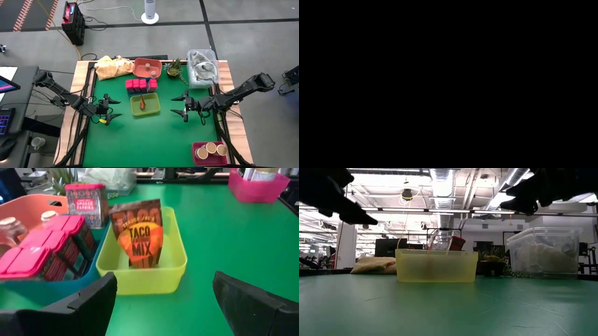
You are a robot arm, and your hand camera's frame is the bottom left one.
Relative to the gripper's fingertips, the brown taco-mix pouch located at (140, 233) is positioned 1.1 in left, 0.1 in up and 5.7 in forward.
